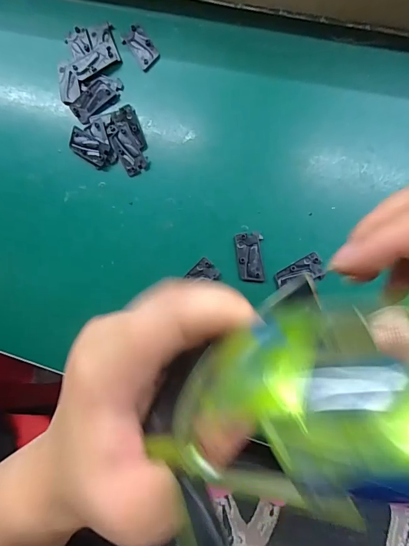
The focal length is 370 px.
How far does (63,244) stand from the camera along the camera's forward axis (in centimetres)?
27.9

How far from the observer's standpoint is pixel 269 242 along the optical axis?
0.846 feet

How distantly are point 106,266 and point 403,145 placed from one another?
22.1 cm

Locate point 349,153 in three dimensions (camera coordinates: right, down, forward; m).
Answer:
(0.099, -0.081, 0.254)

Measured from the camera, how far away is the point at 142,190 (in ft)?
0.901

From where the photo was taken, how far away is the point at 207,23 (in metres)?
0.270

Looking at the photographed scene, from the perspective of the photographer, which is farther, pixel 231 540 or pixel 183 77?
pixel 183 77

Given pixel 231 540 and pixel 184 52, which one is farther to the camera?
pixel 184 52

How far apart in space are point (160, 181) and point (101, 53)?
105 millimetres

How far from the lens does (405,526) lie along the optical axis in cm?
20.0

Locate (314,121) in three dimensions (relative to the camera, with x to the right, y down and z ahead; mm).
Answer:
(76, -104, 257)

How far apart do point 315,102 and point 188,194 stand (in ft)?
0.350

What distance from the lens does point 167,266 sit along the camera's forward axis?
10.51 inches

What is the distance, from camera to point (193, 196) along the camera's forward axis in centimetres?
26.9

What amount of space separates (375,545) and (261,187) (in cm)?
21.9

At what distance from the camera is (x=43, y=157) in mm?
284

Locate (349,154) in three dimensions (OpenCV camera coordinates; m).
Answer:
(0.099, -0.080, 0.254)

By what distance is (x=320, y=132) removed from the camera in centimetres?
25.6

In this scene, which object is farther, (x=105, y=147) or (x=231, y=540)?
(x=105, y=147)

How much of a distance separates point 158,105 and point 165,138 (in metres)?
0.026

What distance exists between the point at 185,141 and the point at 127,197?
59mm
